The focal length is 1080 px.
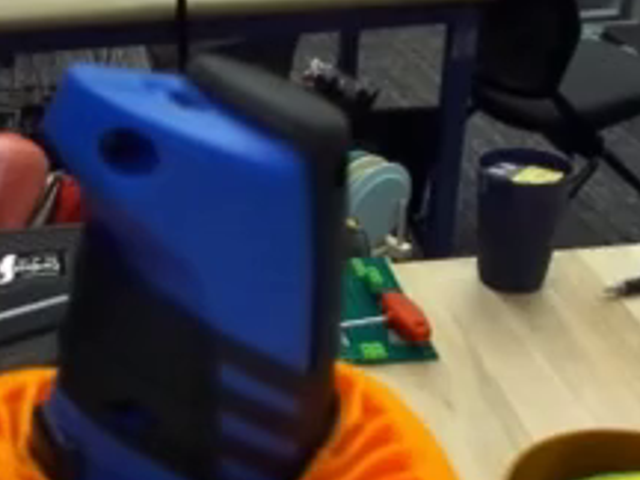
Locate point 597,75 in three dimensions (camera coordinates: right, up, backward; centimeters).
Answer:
(62.7, 37.7, -265.2)

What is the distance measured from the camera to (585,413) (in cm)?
76.2

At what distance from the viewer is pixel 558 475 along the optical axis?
1.912 ft

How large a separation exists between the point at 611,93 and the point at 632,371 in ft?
5.98

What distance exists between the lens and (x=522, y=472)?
22.13 inches

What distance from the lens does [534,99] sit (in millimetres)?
2342

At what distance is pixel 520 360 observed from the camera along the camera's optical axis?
81.5 cm

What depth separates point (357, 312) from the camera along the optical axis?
84.8 centimetres

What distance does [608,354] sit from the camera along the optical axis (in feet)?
2.71

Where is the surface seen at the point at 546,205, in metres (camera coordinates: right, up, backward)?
(0.170, 0.025, -0.867)

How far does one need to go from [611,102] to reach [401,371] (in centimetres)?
183.9

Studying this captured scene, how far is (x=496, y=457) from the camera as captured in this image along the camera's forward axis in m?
0.71

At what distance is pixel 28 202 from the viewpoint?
1.02 m

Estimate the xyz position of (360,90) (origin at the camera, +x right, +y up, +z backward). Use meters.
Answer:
(0.077, 0.314, -2.341)
